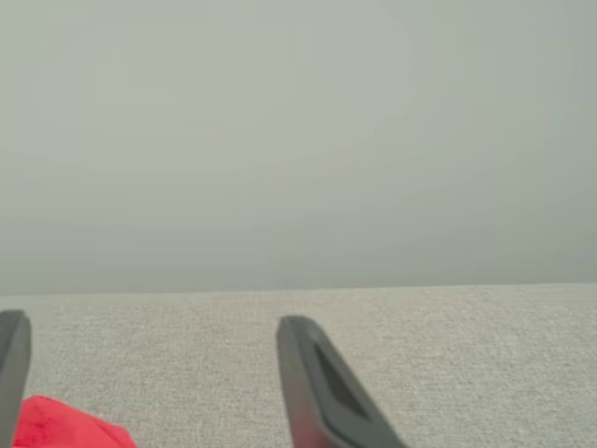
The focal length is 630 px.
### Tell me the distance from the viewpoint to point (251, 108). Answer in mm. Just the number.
618

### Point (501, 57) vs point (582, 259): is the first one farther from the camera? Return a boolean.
false

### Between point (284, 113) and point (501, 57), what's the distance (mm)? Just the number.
188

